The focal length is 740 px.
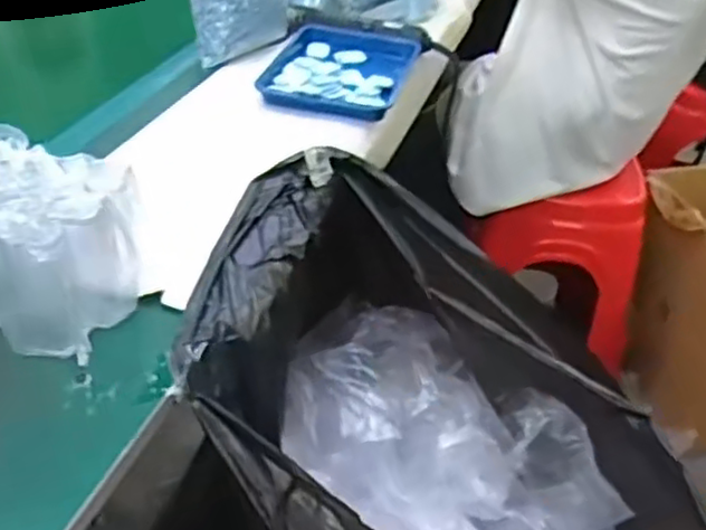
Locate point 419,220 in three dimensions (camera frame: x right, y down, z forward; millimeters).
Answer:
(70, -47, 786)

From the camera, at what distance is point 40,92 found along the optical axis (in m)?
2.305

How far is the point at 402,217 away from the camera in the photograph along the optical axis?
0.792m

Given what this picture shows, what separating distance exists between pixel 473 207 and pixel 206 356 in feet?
2.588

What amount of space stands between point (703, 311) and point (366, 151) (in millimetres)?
817

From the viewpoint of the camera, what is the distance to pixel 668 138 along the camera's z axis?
1745 mm

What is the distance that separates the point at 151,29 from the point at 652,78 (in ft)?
6.208

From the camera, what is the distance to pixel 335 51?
1033mm

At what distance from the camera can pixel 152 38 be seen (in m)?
2.551

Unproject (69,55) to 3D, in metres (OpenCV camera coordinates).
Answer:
(-0.913, -0.675, 2.391)

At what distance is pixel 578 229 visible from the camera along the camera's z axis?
1.316 meters

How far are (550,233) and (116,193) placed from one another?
3.112ft

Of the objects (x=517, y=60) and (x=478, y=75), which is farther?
(x=478, y=75)

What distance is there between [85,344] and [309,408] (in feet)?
0.842

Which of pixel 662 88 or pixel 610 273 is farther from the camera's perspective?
pixel 610 273

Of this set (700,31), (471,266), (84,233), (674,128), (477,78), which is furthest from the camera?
(674,128)

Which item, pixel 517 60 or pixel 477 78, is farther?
pixel 477 78

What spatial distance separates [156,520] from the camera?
1.034m

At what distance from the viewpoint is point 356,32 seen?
1034 mm

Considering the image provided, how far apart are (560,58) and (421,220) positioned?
511mm

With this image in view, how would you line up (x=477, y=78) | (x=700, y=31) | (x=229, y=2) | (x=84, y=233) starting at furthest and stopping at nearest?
1. (x=477, y=78)
2. (x=700, y=31)
3. (x=229, y=2)
4. (x=84, y=233)

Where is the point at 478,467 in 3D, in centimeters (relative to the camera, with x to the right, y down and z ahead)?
(12.1, 19.6, 71.7)

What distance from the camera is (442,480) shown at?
75.7 cm
